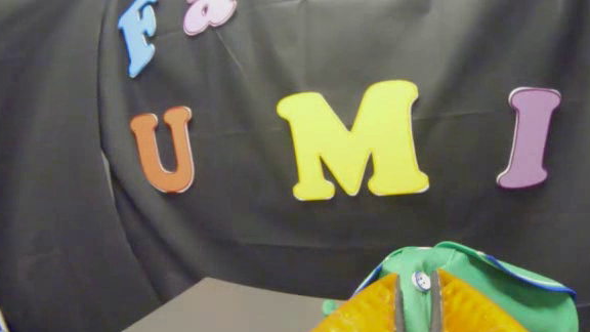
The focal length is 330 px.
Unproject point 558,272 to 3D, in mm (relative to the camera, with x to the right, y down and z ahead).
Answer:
(689, 371, 655)

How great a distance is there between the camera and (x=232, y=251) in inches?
41.37

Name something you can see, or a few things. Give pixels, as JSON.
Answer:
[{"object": "soft green fabric garment", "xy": [519, 292]}]

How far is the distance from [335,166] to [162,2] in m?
0.90

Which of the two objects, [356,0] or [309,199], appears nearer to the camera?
[356,0]

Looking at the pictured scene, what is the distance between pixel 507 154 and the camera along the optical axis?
662mm

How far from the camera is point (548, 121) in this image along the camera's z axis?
597 millimetres

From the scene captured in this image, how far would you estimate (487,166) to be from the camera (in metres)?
0.69

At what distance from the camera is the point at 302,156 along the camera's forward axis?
33.60 inches

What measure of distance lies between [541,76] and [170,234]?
4.252ft

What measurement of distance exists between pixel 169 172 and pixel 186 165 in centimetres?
9.5

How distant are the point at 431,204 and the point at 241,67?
659 millimetres

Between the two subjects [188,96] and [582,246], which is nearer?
[582,246]

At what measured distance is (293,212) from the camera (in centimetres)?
91.9

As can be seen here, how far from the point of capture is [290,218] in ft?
3.05

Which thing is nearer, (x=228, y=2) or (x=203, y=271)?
(x=228, y=2)

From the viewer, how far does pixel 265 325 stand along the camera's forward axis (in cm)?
52.9

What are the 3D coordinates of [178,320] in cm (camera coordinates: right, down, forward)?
(-26.3, 33.3, 54.6)
